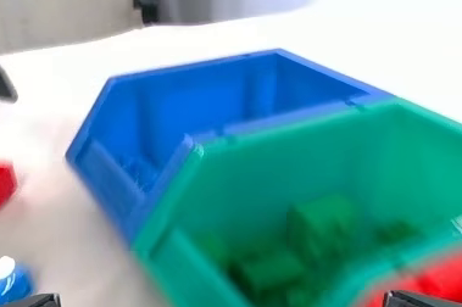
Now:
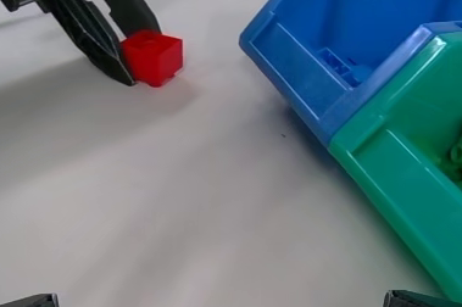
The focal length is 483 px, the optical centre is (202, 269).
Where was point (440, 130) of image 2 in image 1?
[233, 220]
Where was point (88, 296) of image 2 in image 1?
out of view
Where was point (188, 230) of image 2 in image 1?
out of view
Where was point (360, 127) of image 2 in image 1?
[151, 231]
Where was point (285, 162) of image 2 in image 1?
[116, 264]
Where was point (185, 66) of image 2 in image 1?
[34, 182]
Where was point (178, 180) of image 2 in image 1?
hidden
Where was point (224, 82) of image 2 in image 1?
[69, 192]
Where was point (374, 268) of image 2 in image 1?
out of view
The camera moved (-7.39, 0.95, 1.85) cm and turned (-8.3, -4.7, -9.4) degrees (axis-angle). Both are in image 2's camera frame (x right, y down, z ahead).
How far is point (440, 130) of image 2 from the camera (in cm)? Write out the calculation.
Match in image 1: (233, 220)
Lens distortion: small
Without the rotation = (233, 220) rotated by (8.3, 4.7, 9.4) degrees = (288, 157)
Parallax in x = 288 - 440 = -152 px
Pixels from centre = 288 - 202 = 86 px
Depth = (focal length * move right - pixels from centre * move ahead) / parallax = (483 * (-7.39) - 86 * 1.85) / (-152) = (-3569.37 - 159.1) / (-152) = -3728.47 / (-152) = 24.5 cm
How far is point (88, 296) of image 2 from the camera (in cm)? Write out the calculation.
Match in image 1: out of view, so can't triangulate
Depth ≈ 21.9 cm
